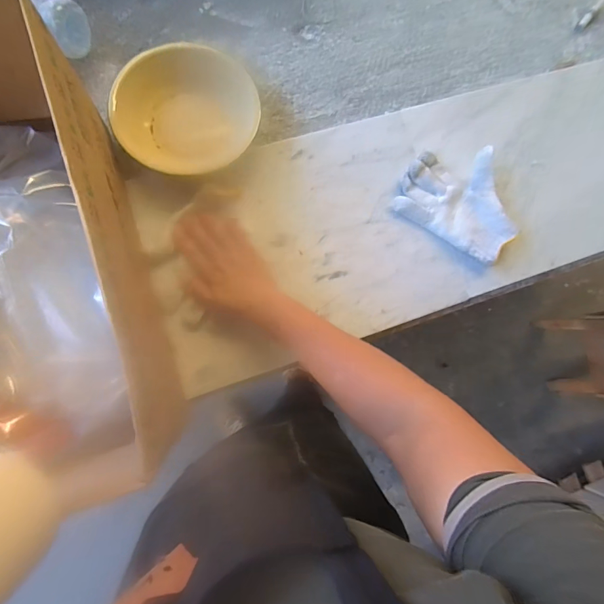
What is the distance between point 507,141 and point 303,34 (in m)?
0.353

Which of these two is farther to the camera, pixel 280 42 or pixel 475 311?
pixel 475 311

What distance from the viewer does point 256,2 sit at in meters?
0.571

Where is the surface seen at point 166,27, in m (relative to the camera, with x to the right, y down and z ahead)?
(-0.198, -0.400, 0.547)

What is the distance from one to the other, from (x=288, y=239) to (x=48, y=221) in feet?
0.940

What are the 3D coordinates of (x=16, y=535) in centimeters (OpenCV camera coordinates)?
(-15.8, 12.9, 20.6)

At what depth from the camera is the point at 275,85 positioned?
55.8cm

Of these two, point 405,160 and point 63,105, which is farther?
point 405,160

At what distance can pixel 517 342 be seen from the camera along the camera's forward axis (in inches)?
64.55

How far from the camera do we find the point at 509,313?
1.621 meters

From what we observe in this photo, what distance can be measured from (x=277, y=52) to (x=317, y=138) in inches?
5.80

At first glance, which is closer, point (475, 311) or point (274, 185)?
point (274, 185)

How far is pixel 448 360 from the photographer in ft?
5.650

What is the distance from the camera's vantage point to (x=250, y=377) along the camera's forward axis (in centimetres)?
48.2

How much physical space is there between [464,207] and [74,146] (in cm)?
49.2

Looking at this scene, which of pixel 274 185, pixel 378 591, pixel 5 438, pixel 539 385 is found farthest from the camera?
pixel 539 385

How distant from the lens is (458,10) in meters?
0.618

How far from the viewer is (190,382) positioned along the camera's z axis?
0.476m

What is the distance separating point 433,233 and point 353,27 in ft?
1.130

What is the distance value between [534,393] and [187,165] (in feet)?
5.651

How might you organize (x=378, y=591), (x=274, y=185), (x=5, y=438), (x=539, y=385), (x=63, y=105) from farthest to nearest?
(x=539, y=385) → (x=274, y=185) → (x=5, y=438) → (x=63, y=105) → (x=378, y=591)

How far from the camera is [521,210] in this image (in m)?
0.591

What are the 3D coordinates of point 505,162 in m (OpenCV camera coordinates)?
(0.311, -0.214, 0.587)
